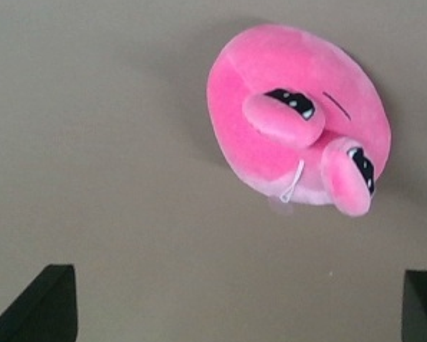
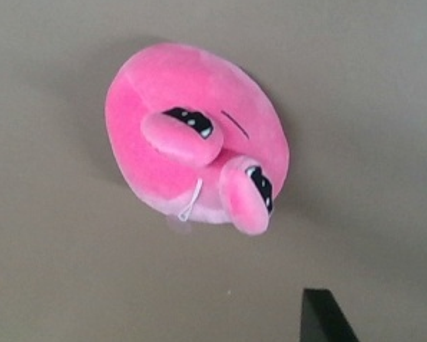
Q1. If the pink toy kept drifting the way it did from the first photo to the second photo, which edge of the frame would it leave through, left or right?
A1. Left

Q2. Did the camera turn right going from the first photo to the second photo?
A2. Yes

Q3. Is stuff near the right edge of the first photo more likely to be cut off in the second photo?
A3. No

